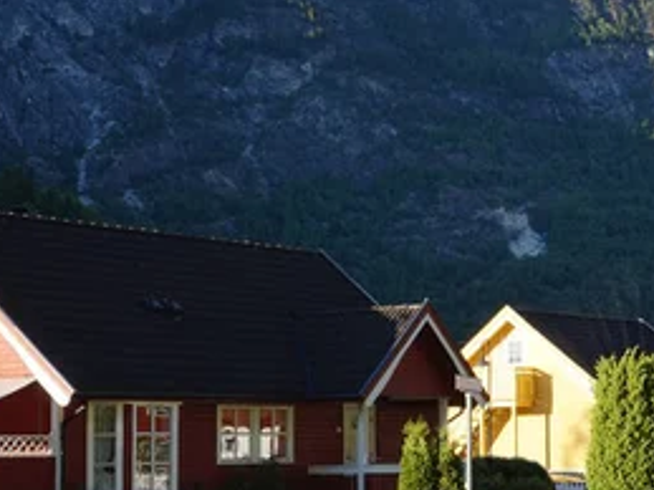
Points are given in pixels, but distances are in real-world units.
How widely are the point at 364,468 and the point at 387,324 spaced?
3646 millimetres

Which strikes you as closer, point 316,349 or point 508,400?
point 316,349

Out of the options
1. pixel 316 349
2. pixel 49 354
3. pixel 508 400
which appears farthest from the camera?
pixel 508 400

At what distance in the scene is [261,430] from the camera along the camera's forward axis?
138ft

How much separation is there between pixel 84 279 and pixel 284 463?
6426mm

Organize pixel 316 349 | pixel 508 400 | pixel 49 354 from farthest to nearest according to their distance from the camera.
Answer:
pixel 508 400 > pixel 316 349 > pixel 49 354

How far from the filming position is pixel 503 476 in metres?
46.6

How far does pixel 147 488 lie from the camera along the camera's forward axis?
39.0m

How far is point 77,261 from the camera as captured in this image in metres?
41.6

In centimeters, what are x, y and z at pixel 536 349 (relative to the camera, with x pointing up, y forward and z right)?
(-361, 6127, 722)

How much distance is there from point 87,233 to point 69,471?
7.19 metres

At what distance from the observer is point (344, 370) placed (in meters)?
43.0

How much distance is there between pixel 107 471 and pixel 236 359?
15.4 ft

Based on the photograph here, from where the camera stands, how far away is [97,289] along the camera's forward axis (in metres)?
41.0

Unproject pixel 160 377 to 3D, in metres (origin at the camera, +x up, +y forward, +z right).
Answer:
(-2.89, 39.20, -3.62)

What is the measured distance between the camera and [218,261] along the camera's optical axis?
151 ft

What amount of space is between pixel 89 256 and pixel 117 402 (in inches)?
195

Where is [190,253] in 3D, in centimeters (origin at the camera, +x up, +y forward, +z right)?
(-22, 4519, -343)

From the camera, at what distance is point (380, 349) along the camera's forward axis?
43.3 m

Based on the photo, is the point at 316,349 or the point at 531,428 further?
the point at 531,428

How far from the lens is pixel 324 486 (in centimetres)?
4316

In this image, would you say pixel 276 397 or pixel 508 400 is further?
pixel 508 400

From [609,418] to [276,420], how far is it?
492 inches
